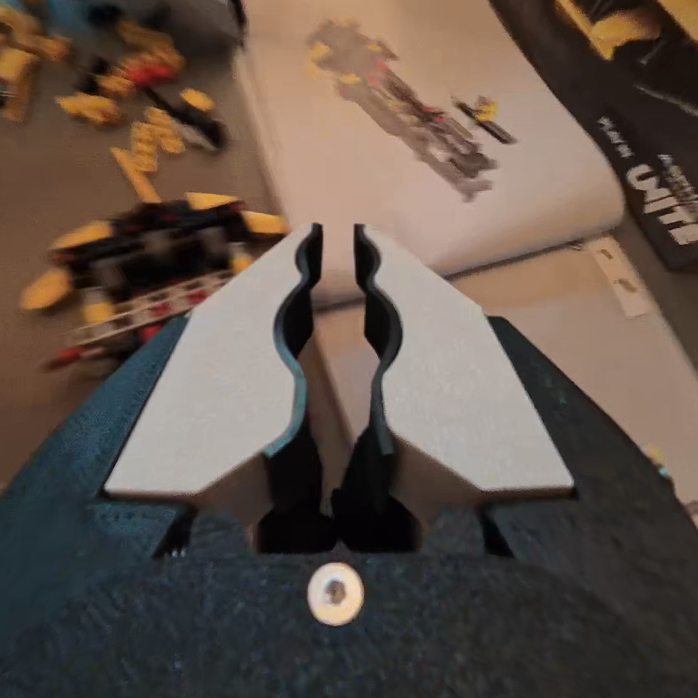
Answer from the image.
**Tell me the distance between the camera and the spot at 397,404.
A. 7.9 centimetres
B. 2.4 centimetres
C. 4.4 centimetres**
A. 7.9 centimetres

**Need depth of the spot at 437,105 from the camera.
A. 54.9 centimetres
B. 27.3 centimetres**
B. 27.3 centimetres

**depth of the spot at 544,314
A. 13.0 centimetres
B. 6.7 centimetres
C. 25.3 centimetres
D. 49.2 centimetres**
C. 25.3 centimetres

**What is the direct line distance between the spot at 219,550 and the spot at 109,586?**
1.2 centimetres

**the spot at 219,550 further than 3 centimetres from cam
A. No
B. Yes**
B. Yes

**Need depth of the spot at 109,586 from the camera.
A. 10.5 centimetres
B. 5.5 centimetres
C. 20.2 centimetres
D. 2.9 centimetres**
B. 5.5 centimetres

**From the spot at 560,13, how far is the spot at 437,105?
A. 3.9 centimetres
B. 2.4 centimetres
C. 6.2 centimetres
D. 10.0 centimetres**
D. 10.0 centimetres

